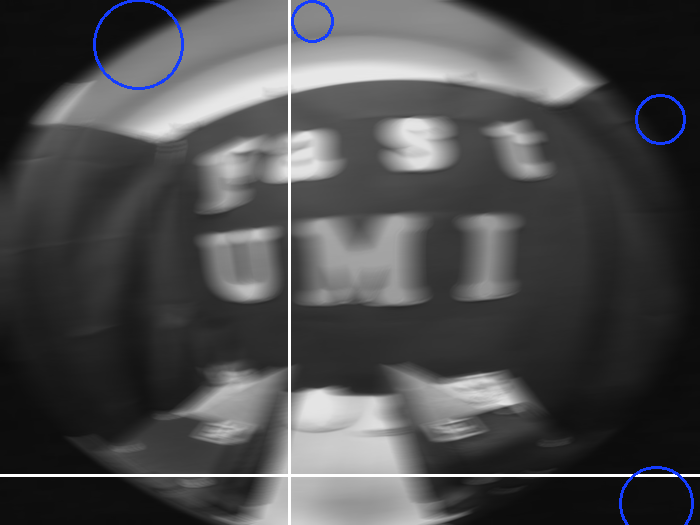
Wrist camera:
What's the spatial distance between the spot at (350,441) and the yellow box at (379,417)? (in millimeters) 117
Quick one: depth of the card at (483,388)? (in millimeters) 540
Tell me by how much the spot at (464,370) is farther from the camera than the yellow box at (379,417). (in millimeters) 158
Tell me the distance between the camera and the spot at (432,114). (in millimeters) 659
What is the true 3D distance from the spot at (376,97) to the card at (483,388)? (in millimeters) 1193
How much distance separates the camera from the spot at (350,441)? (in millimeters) 476
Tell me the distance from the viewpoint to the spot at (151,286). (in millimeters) 803
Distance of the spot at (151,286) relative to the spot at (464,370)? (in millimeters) 1341
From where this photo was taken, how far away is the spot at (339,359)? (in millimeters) 784
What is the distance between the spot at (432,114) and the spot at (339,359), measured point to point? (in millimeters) 1063
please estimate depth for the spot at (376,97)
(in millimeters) 697
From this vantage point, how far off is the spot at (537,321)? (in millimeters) 628
